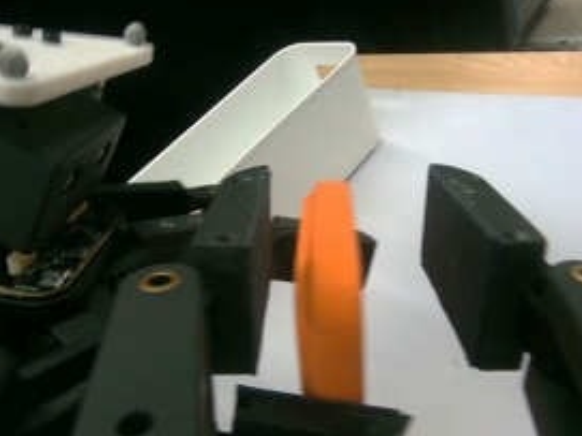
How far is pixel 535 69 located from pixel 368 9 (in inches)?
45.92

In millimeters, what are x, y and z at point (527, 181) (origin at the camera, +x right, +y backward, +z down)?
(171, -329, -26)

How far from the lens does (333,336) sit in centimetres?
10.1

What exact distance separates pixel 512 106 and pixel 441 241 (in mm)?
351

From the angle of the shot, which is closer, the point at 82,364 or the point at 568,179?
the point at 82,364

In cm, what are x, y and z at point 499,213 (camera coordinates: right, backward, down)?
(3.8, -8.2, -0.1)

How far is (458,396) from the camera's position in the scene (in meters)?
0.247

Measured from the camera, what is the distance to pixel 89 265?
0.437ft

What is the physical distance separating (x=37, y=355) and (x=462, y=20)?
1.658 m

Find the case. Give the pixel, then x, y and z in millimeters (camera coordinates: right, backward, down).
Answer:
(329, 288), at (9, -101, 15)

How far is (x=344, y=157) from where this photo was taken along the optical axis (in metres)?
0.407

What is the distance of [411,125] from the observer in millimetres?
439

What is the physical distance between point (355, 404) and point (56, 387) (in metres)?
0.060

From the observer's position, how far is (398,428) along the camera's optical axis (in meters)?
0.099

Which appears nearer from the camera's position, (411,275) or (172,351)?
(172,351)

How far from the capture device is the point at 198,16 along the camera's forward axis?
87.5cm

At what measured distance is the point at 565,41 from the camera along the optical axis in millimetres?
1631

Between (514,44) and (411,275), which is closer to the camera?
(411,275)
